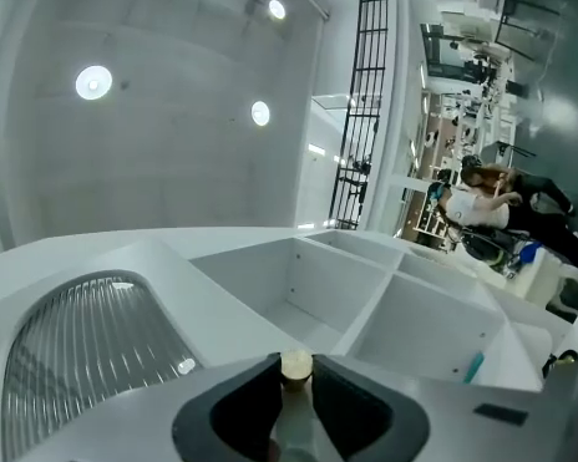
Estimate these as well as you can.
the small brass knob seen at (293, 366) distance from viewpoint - 0.1 m.
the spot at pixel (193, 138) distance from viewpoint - 4.1 m.
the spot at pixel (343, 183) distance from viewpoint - 5.3 m.
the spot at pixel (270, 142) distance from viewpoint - 5.5 m.
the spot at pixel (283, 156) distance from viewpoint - 5.7 m.
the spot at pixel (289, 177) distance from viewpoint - 6.0 m.
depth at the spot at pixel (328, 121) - 5.8 m.
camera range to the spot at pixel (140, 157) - 3.4 m.
